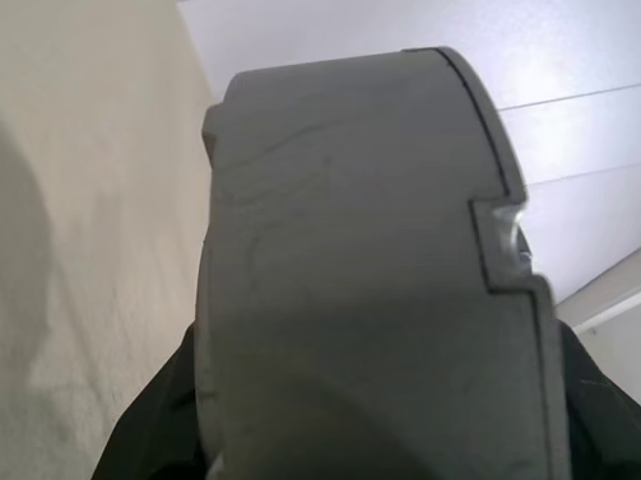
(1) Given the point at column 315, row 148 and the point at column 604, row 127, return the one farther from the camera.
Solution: The point at column 604, row 127.
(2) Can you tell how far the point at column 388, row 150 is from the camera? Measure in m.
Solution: Around 0.067 m.
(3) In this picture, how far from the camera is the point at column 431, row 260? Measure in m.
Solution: Around 0.060 m.
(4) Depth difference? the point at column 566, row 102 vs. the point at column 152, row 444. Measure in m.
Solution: Around 0.719 m.
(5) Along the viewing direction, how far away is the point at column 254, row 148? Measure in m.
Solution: Around 0.069 m.
